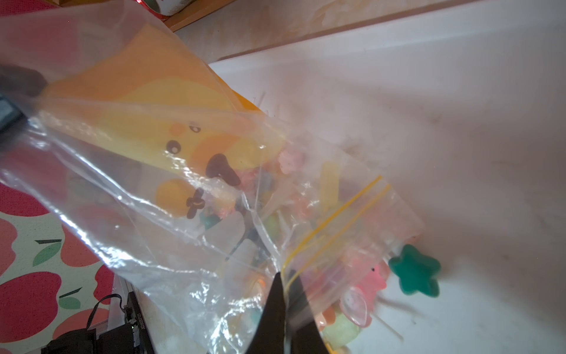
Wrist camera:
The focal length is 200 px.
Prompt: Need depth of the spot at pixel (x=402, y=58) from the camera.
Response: 12 cm

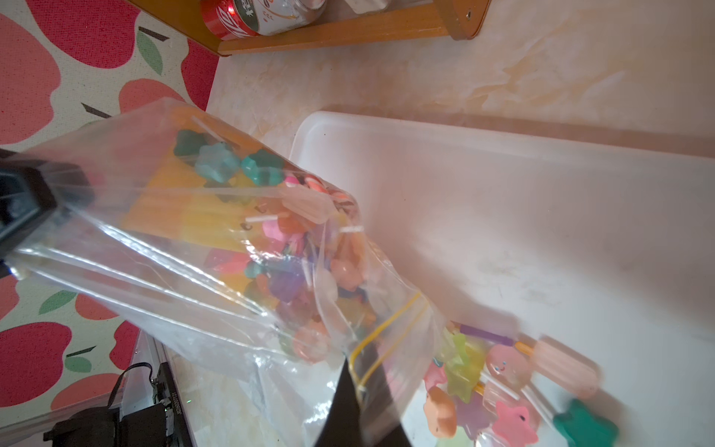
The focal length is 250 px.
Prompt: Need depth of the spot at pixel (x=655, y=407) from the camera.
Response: 11 cm

